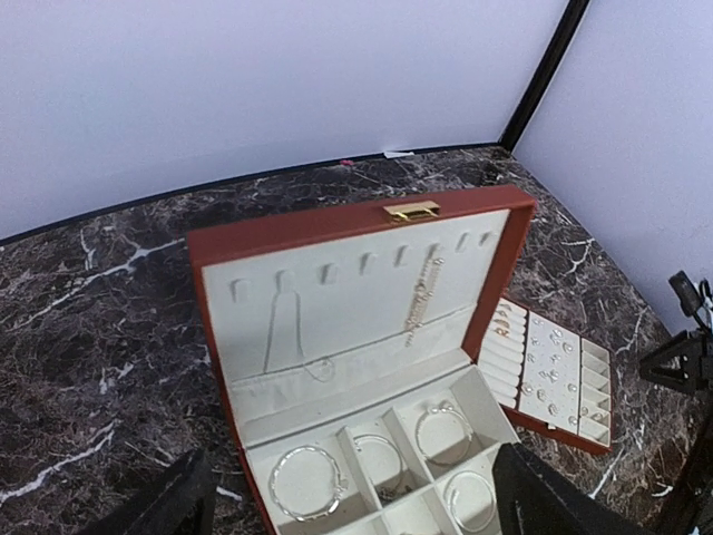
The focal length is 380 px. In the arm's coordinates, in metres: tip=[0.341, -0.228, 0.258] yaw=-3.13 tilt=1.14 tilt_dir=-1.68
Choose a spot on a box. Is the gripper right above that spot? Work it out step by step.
Box: pixel (348, 314)
Going straight down, the gripper lands at: (284, 518)
Gap right in the image ≈ 0.022 m
Gap up in the image ≈ 0.122 m
Image right, in the arm's axes = (cos(yaw), sin(yaw)) = (cos(-3.13), sin(-3.13)) = (-1.000, -0.012)
Image up, in the arm's axes = (-sin(yaw), cos(yaw)) = (0.012, -1.000)
Move = gap right × image right + gap up × image up = 0.022 × (-1.000, -0.012) + 0.122 × (0.012, -1.000) = (-0.021, -0.122) m
New position = tip + move = (0.341, -0.228) + (-0.021, -0.122) = (0.320, -0.350) m
Distance to move = √((-0.021)² + (-0.122)²) = 0.124 m
Lined up (within 0.02 m)? 0.124 ≥ 0.02, so no
